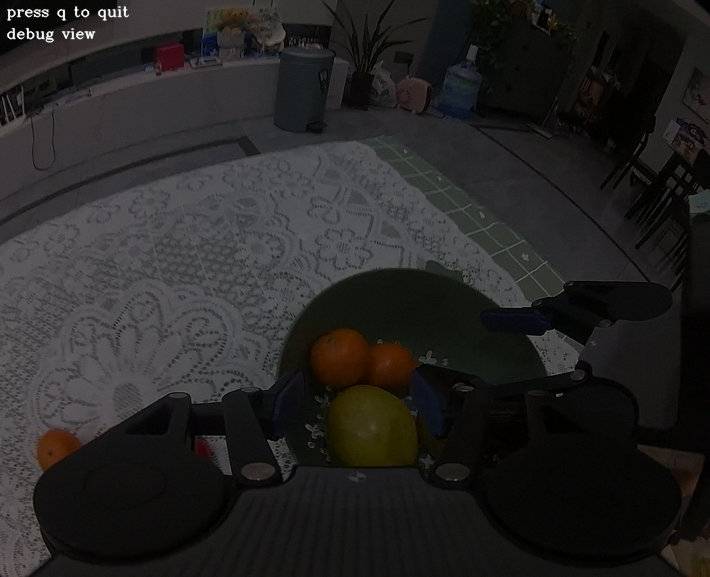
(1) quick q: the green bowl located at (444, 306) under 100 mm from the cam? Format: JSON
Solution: {"estimate": false}
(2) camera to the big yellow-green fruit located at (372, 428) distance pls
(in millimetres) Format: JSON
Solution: {"estimate_mm": 193}
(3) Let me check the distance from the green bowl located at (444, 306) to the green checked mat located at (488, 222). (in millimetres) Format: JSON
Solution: {"estimate_mm": 276}
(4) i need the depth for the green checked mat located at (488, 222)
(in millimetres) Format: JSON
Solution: {"estimate_mm": 480}
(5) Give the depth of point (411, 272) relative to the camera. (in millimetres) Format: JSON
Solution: {"estimate_mm": 258}
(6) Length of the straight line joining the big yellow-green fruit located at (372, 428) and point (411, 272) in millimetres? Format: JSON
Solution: {"estimate_mm": 124}
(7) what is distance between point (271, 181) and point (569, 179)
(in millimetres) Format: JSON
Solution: {"estimate_mm": 2359}
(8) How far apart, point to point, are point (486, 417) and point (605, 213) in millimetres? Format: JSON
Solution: {"estimate_mm": 2455}
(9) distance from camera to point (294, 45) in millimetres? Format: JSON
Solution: {"estimate_mm": 1395}
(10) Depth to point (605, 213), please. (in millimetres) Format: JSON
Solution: {"estimate_mm": 1767}
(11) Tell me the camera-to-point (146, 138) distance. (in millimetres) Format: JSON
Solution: {"estimate_mm": 1191}
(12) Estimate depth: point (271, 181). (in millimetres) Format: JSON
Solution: {"estimate_mm": 439}
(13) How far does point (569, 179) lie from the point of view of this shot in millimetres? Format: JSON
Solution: {"estimate_mm": 1949}
